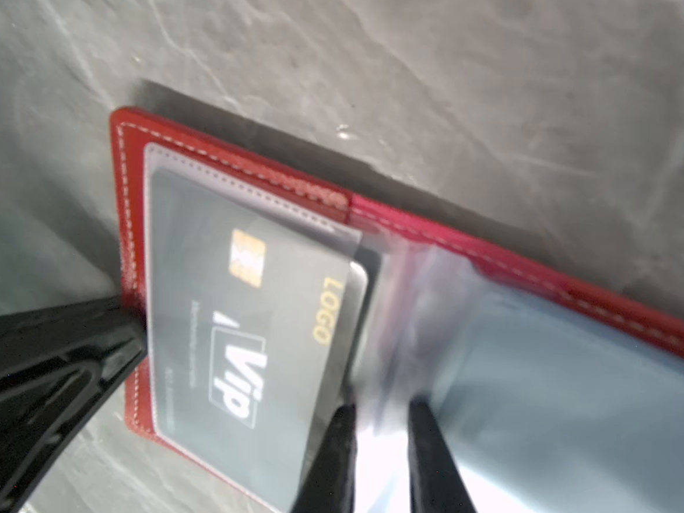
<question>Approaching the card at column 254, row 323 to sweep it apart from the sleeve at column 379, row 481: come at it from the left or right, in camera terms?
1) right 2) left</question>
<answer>1</answer>
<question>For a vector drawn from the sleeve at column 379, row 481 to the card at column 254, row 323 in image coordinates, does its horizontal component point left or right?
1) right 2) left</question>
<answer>2</answer>
